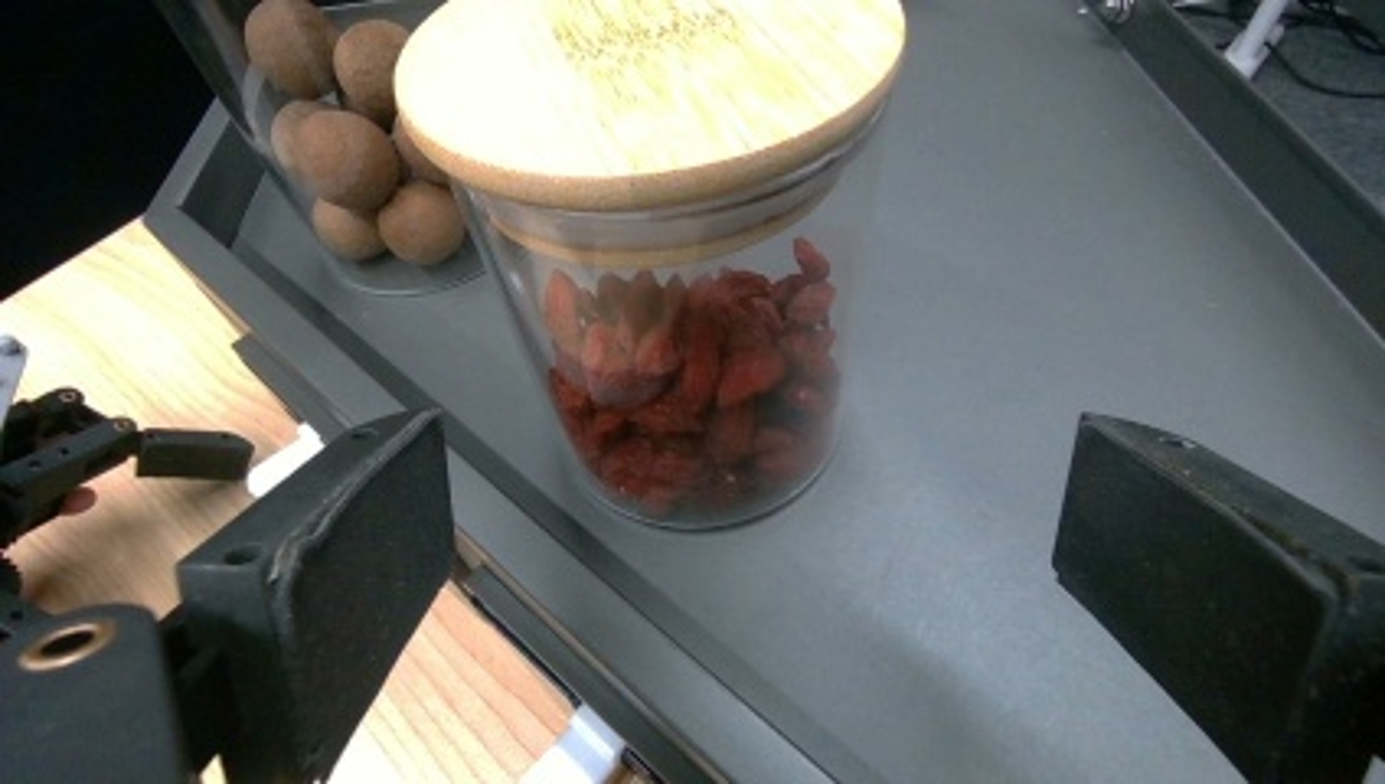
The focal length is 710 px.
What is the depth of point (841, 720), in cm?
12.1
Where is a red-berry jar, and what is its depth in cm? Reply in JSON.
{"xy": [648, 138], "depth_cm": 7.8}
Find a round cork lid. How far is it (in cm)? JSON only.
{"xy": [589, 106], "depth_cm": 8.3}
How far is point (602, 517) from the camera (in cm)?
14.7
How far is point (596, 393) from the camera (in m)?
0.115
